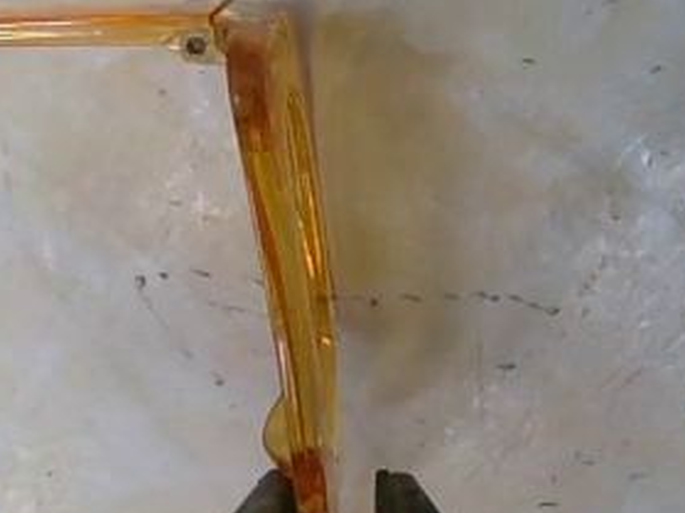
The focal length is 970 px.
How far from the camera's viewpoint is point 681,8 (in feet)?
0.448

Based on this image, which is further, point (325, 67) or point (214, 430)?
point (214, 430)

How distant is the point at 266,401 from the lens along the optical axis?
16.4 cm

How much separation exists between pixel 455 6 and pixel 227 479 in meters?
0.089

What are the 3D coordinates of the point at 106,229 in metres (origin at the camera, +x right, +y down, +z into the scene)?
(-0.037, -0.004, 0.155)

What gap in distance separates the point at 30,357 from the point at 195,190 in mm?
43

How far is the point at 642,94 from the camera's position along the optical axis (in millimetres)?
141

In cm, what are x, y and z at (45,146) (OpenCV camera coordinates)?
(-4.5, -1.7, 15.0)

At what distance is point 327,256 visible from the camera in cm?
15.1

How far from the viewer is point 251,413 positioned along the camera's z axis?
16.5 centimetres

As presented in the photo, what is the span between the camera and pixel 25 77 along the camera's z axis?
0.483 feet

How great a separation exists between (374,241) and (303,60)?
30 mm

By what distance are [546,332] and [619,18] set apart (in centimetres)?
4.9

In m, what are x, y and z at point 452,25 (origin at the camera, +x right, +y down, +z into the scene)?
(0.016, -0.032, 0.140)

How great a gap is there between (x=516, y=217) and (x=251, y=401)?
54 mm

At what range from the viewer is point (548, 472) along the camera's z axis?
0.540 ft

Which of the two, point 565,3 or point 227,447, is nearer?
point 565,3

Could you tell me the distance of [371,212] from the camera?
0.150 metres

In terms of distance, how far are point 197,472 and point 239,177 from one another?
0.055 m

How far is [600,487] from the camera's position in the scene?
16.5 centimetres

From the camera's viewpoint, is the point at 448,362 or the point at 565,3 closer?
the point at 565,3
